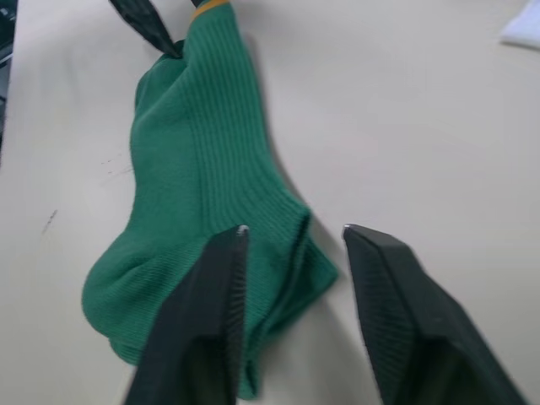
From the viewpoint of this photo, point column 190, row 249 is 0.14 m away.
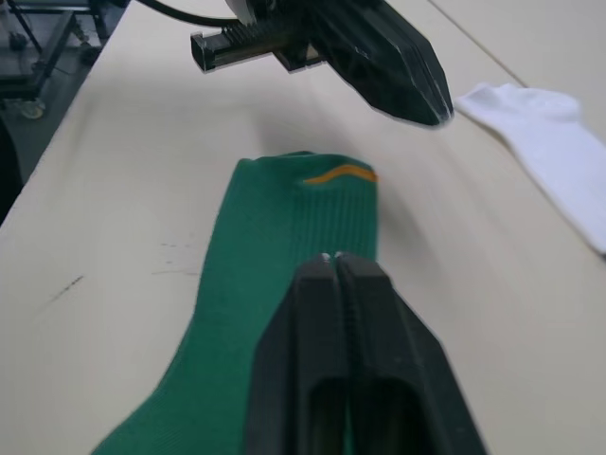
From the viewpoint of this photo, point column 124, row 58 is 0.32 m away.
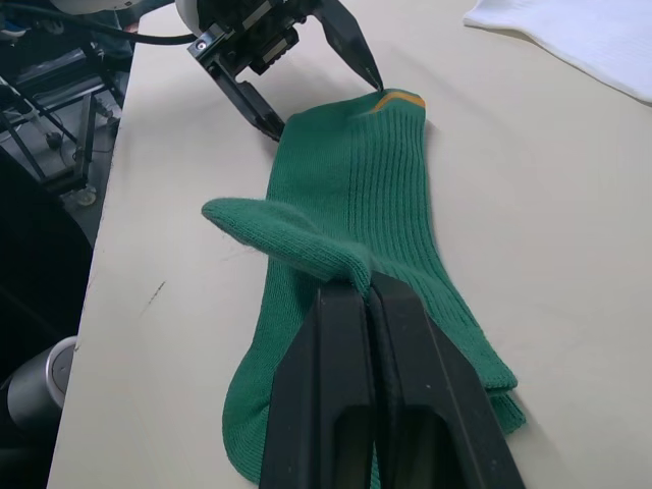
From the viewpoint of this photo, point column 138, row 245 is 0.23 m away.
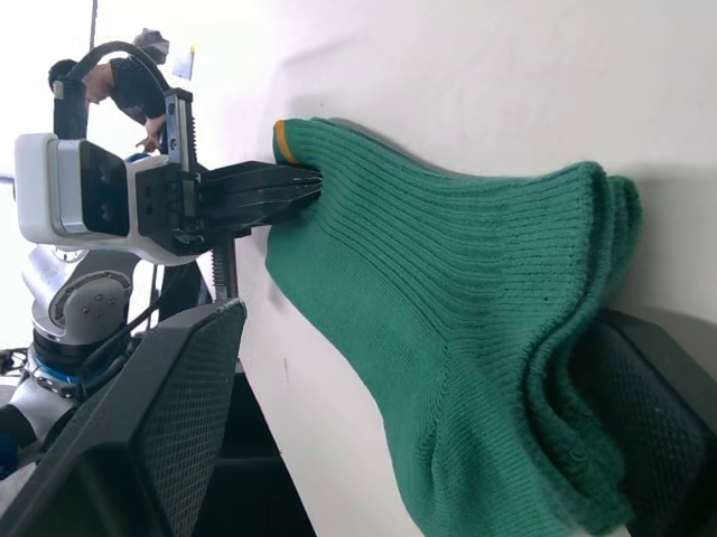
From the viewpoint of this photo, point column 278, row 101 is 0.30 m away.
